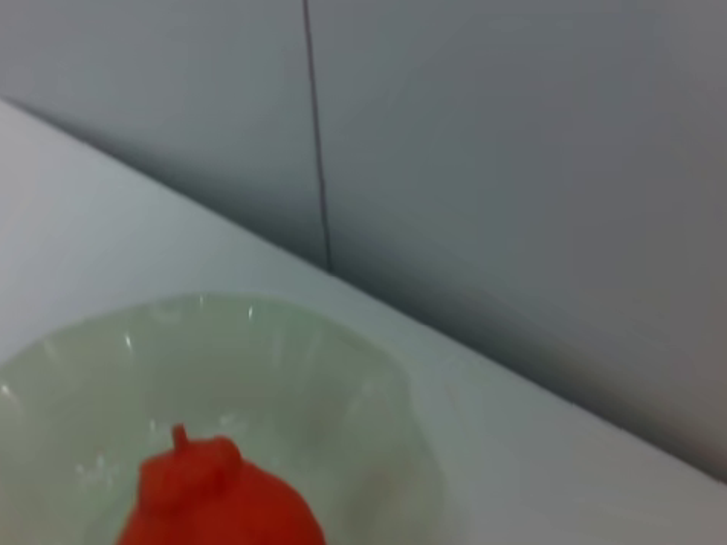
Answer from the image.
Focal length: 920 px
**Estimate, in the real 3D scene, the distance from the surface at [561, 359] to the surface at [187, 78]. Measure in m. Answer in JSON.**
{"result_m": 0.293}

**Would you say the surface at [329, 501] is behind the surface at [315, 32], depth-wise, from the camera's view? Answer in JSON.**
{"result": false}

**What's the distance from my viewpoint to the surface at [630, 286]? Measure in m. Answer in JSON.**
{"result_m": 0.439}

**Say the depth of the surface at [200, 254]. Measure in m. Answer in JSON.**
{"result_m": 0.584}

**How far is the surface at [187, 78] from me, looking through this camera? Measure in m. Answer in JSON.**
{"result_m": 0.590}

